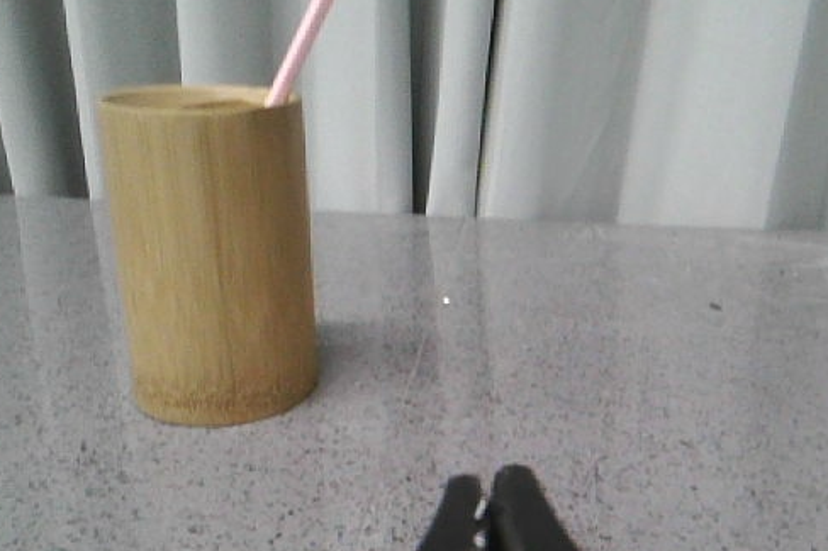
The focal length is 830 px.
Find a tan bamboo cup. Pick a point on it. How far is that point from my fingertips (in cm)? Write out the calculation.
Where the fingertips would meet: at (506, 534), depth ≈ 11.7 cm
Tan bamboo cup: at (206, 165), depth ≈ 30.9 cm
Ahead = object depth − fingertip depth = 30.9 − 11.7 = 19.2 cm
Right of the fingertips ≈ -10.5 cm
Down from the fingertips ≈ -8.4 cm
Total distance = √(ahead² + right² + down²) = √(19.2² + (-10.5)² + (-8.4)²) = 23.4 cm
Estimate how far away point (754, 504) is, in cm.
30.8
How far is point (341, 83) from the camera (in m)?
0.669
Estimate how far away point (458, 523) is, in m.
0.096
